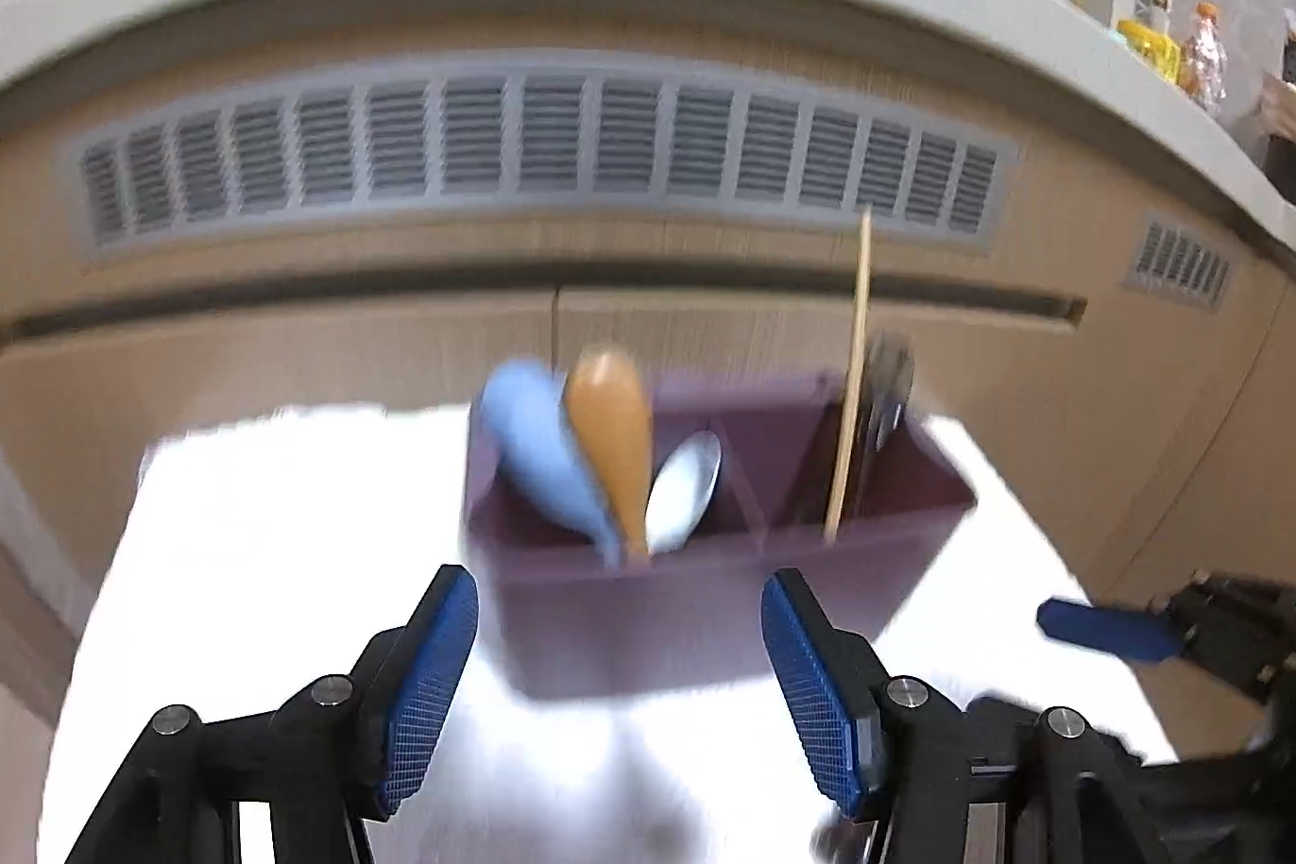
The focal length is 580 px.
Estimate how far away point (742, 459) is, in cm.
24.7
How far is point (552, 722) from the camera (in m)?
0.218
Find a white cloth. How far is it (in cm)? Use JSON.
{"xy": [256, 539], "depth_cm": 27.0}
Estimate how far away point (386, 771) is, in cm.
6.3
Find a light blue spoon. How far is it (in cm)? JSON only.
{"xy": [535, 445], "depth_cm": 20.0}
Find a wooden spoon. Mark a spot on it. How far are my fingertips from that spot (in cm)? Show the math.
Where the fingertips would meet: at (615, 571), depth ~ 13.1 cm
Wooden spoon: at (612, 435), depth ~ 20.1 cm
Ahead = object depth - fingertip depth = 20.1 - 13.1 = 7.0 cm
Right of the fingertips ~ -0.1 cm
Down from the fingertips ~ -2.9 cm
Distance = sqrt(ahead**2 + right**2 + down**2) = sqrt(7.0**2 + (-0.1)**2 + (-2.9)**2) = 7.6 cm
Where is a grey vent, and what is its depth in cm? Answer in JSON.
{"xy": [539, 147], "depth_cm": 25.9}
